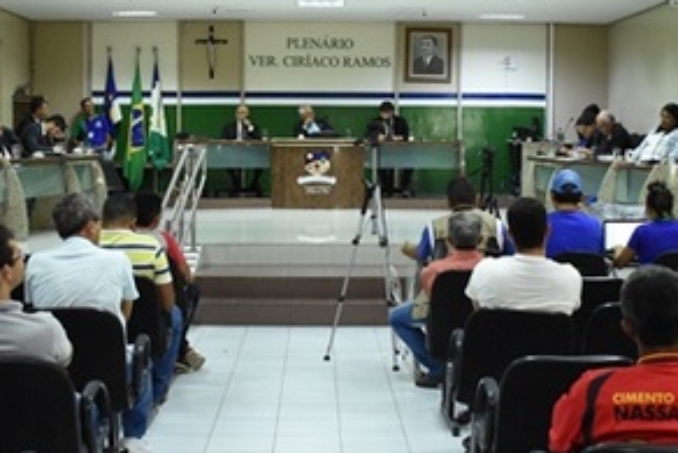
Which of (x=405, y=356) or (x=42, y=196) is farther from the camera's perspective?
(x=42, y=196)

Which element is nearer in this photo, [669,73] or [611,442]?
[611,442]

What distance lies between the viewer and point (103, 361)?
12.5ft

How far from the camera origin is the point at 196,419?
521 centimetres

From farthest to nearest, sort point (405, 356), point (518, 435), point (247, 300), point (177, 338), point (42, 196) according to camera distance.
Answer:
point (42, 196), point (247, 300), point (405, 356), point (177, 338), point (518, 435)

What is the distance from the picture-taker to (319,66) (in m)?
15.9

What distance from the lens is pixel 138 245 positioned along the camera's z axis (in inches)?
186

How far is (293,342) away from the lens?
714 cm

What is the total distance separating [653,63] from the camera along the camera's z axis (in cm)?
1371

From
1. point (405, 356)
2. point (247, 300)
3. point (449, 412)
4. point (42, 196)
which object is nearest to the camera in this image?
point (449, 412)

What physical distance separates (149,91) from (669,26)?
25.7 ft

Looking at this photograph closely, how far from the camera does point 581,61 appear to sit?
16029 mm

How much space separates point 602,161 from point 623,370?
345 inches

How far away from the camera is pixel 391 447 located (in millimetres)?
4747

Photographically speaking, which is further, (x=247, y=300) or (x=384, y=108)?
(x=384, y=108)

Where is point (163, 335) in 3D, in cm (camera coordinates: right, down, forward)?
(-84, 52, 485)

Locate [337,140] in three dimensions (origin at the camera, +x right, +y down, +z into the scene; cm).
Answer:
(-1, -113, 1320)

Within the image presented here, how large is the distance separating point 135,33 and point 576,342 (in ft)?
41.7

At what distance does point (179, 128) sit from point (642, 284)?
551 inches

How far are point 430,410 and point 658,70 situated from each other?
31.1 feet

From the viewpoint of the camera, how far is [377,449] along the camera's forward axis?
4.71m

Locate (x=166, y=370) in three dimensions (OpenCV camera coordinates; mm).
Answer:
(-868, 720, 5119)

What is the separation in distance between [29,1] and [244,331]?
772 cm
